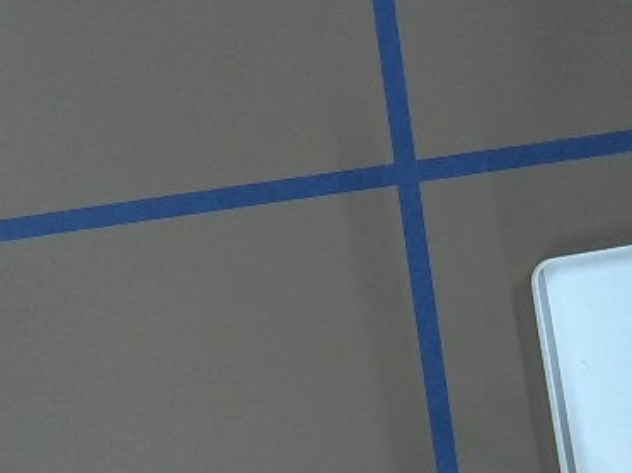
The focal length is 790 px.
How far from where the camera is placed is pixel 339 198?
0.36 metres

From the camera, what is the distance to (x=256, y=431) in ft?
1.18

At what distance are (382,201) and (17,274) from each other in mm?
170

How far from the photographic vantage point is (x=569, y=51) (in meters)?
0.36

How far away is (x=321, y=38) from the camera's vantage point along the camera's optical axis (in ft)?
1.19

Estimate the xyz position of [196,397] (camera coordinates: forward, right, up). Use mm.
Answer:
(360, -55, -74)

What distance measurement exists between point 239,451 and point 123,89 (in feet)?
0.57

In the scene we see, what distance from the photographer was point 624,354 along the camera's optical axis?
355 mm

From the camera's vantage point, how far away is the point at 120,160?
36.3cm

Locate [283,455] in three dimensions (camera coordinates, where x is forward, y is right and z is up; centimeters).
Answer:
(35.9, -1.5, -10.0)

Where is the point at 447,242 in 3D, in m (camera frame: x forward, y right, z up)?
(0.360, 0.060, -0.003)

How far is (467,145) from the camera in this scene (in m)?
0.36

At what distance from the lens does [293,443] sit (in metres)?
0.36

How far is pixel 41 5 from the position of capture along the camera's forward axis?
0.36m

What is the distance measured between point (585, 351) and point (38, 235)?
254 mm

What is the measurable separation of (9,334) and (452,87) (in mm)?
231

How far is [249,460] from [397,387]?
7.6 cm

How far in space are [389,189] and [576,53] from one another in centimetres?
10.5
